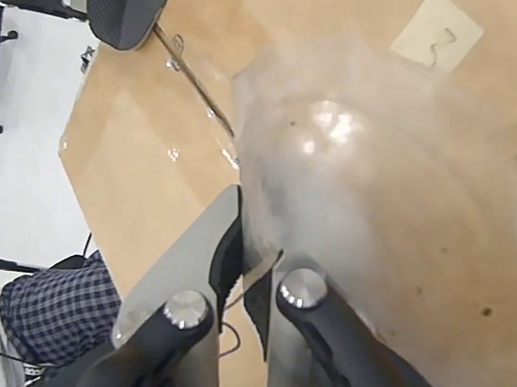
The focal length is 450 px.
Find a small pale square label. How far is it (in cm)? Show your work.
Pixel: (437, 32)
Opposite edges: (417, 63), (460, 8)
Apparent span = sqrt((460 - 417)^2 + (63 - 8)^2) = 70 px
Physical span: about 1.7 cm
Depth = focal length * physical span / apparent span = 450 * 1.7 / 70 = 10.9 cm
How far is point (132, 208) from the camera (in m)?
0.228
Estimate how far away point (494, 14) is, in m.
0.108
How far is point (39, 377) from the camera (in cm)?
83.2
